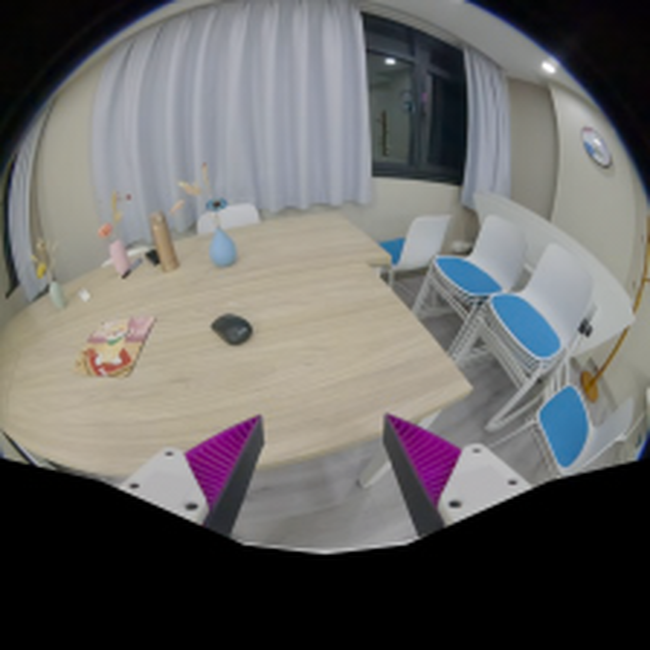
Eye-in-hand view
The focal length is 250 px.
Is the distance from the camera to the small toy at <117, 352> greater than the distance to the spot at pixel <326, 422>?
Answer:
Yes.
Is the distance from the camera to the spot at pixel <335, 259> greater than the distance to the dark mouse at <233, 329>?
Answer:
Yes.
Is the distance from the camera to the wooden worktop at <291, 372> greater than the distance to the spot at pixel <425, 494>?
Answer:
Yes.
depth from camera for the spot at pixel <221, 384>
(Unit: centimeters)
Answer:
About 42.7 centimeters.
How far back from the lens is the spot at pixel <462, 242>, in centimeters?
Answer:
About 219.2 centimeters.
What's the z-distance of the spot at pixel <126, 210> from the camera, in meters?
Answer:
About 1.019 meters.
